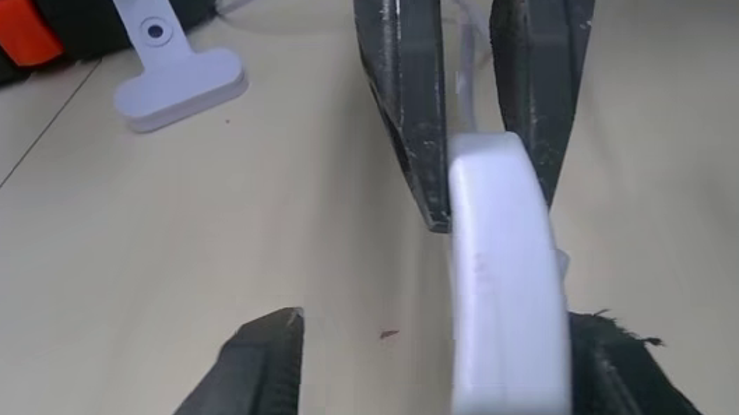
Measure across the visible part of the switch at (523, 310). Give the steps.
Real size ≈ 1.4 cm
Endpoints: (453, 311), (566, 310)
Size in the image = √((566 − 453)² + (311 − 310)²) = 113 px
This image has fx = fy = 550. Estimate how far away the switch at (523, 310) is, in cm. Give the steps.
Distance from the camera = focal length × real size / size in the image = 550 × 1.4 / 113 = 6.8 cm
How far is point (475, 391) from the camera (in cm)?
6.5
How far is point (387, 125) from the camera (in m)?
0.098
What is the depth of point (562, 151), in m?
0.091
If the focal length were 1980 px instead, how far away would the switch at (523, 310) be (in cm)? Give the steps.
Distance from the camera = focal length × real size / size in the image = 1980 × 1.4 / 113 = 24.5 cm
